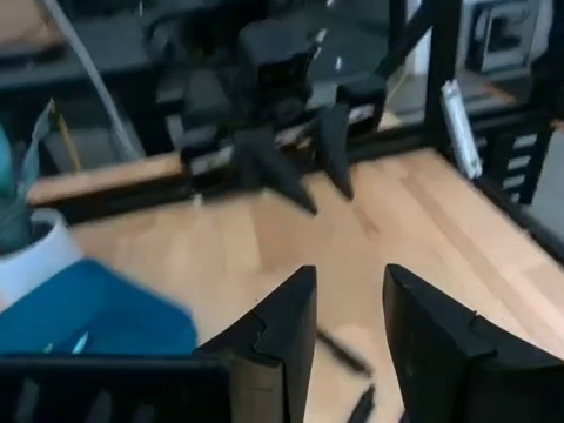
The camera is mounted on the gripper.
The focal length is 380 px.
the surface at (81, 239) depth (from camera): 587 millimetres
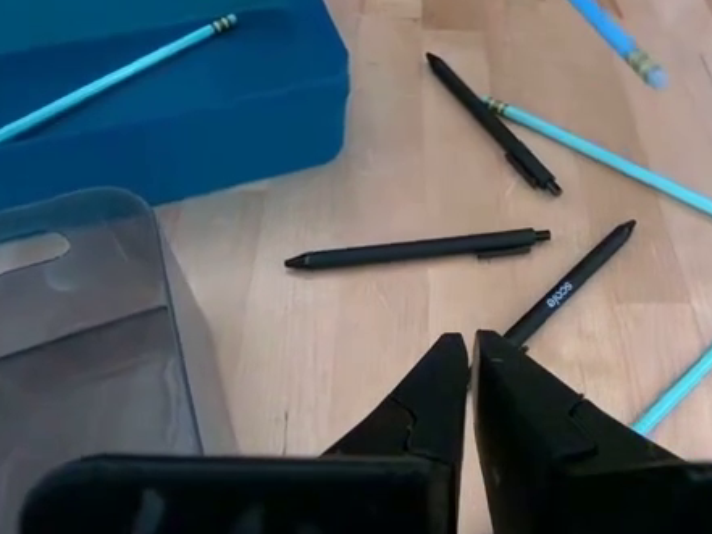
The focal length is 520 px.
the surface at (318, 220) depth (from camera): 303 millimetres
